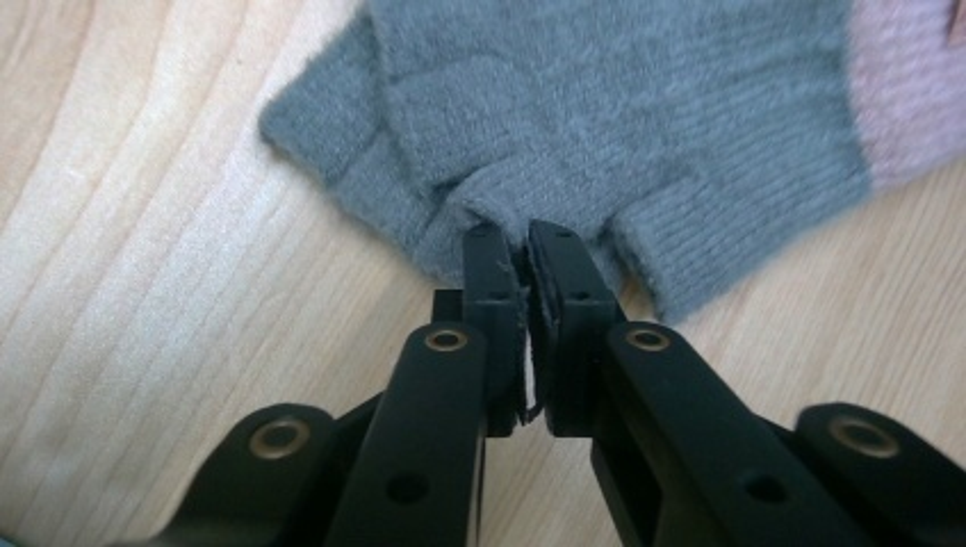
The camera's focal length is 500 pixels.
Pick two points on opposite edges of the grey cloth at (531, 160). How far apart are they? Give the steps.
Real size ~ 14.3 cm
Edges: (297, 160), (862, 160)
Apparent size = 862 - 297 = 565 px
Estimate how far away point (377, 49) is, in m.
0.106
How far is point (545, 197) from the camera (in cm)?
10.3
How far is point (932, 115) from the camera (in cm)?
12.8
